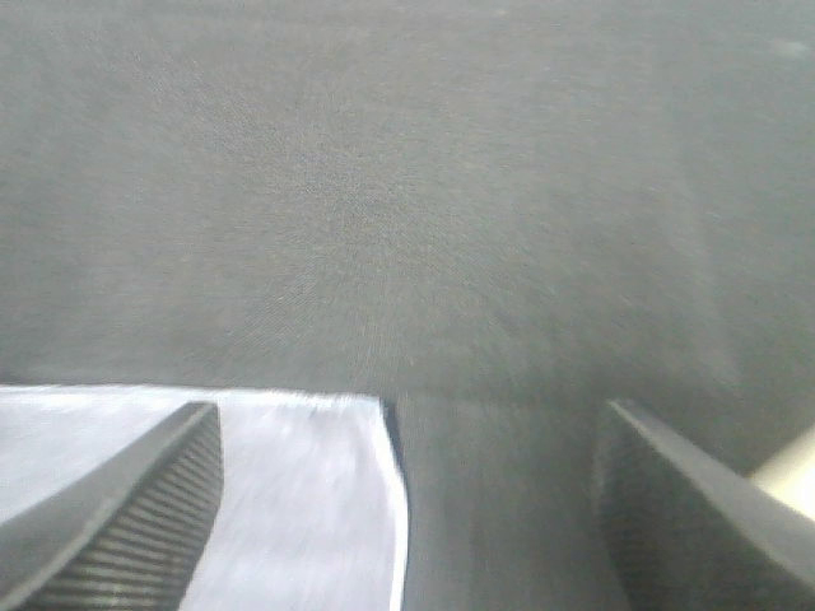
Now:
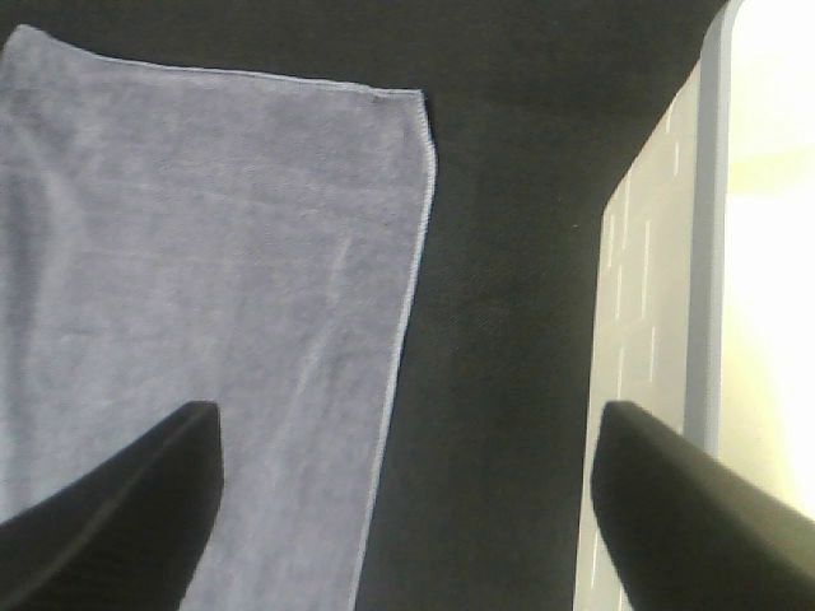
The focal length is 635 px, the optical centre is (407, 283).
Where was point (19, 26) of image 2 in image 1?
out of view
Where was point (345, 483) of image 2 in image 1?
out of view
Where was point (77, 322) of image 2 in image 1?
out of view
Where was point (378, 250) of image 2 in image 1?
out of view
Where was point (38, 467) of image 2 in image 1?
out of view
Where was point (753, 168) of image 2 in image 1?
out of view
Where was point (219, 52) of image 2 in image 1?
[89, 361]
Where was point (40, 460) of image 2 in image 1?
out of view
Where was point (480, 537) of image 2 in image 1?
out of view
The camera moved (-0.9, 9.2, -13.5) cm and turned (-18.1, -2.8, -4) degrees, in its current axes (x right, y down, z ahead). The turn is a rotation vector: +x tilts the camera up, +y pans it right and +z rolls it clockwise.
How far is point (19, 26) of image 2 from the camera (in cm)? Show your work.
Match in image 1: out of view, so can't triangulate
Depth ≈ 47.5 cm
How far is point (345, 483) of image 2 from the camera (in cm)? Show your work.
Match in image 1: out of view, so can't triangulate
Depth ≈ 41.3 cm
